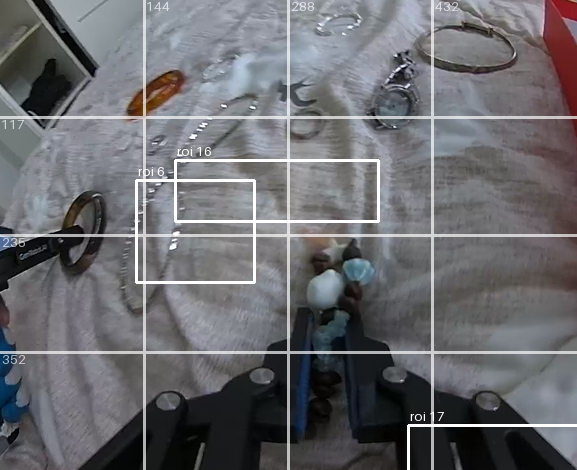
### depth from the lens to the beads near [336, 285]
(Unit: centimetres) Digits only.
10.9

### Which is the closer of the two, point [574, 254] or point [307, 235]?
point [574, 254]

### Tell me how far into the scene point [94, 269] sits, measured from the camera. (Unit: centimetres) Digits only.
20.1

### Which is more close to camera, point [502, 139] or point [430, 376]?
point [430, 376]

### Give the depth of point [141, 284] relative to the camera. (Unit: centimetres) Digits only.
16.7

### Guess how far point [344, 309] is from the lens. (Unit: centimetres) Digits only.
10.7

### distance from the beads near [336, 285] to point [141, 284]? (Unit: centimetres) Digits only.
12.2

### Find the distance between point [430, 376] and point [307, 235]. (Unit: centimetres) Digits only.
7.5

